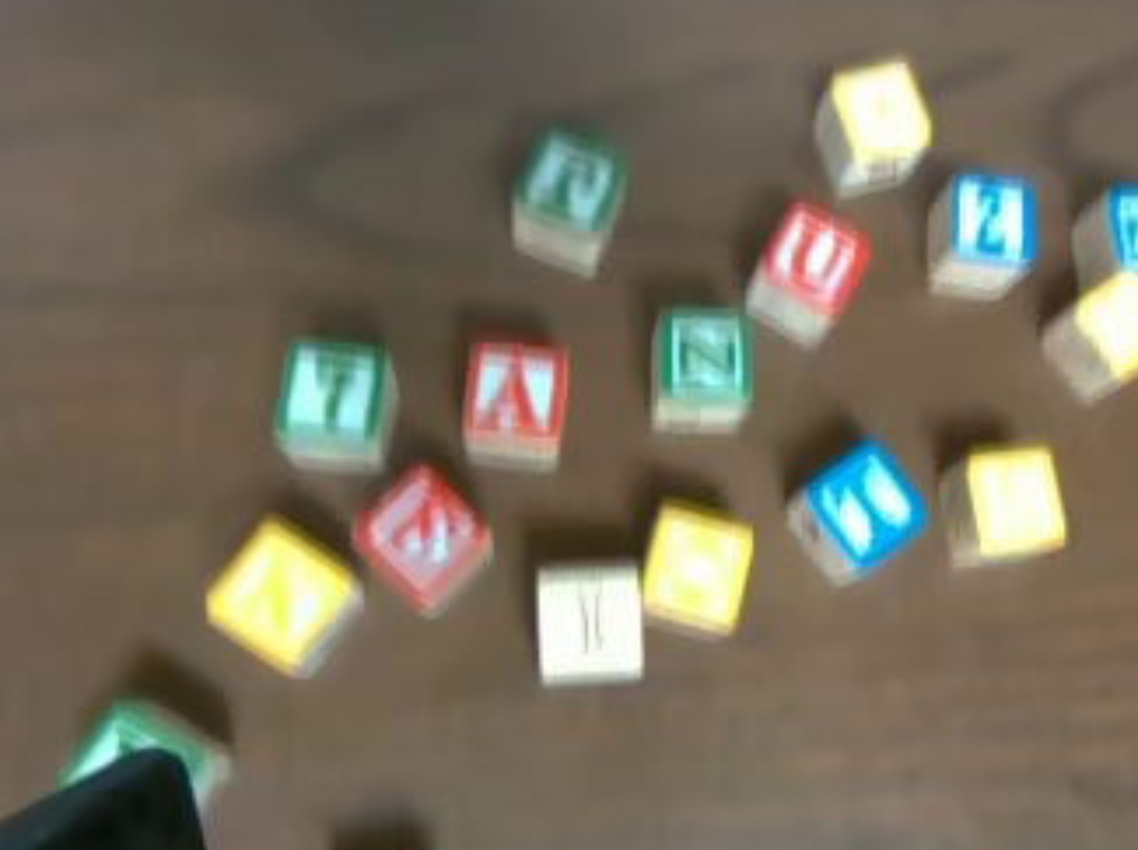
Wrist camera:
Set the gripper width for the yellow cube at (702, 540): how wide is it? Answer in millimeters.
29 mm.
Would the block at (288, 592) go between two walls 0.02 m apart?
No.
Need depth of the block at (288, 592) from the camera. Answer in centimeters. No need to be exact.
32 cm.
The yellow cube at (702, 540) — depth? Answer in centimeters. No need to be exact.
35 cm.
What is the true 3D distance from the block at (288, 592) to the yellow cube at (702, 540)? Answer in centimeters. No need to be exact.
12 cm.
